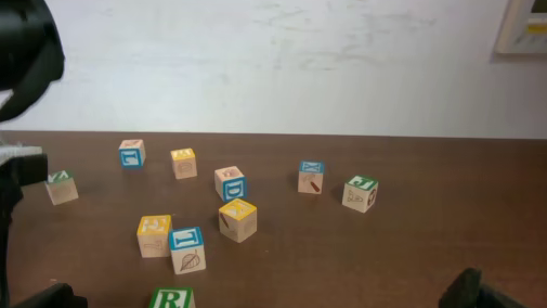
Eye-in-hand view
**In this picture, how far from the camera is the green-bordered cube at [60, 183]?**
~43.4cm

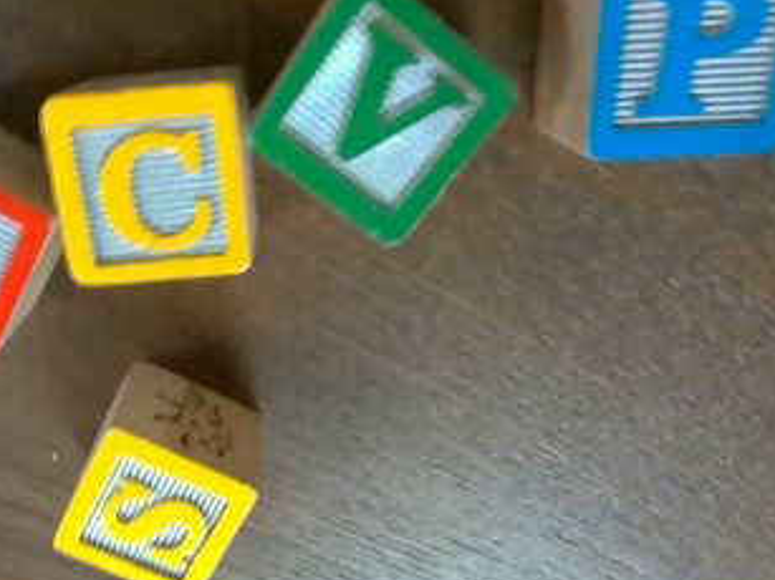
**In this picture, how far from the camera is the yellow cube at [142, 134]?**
~12.5cm

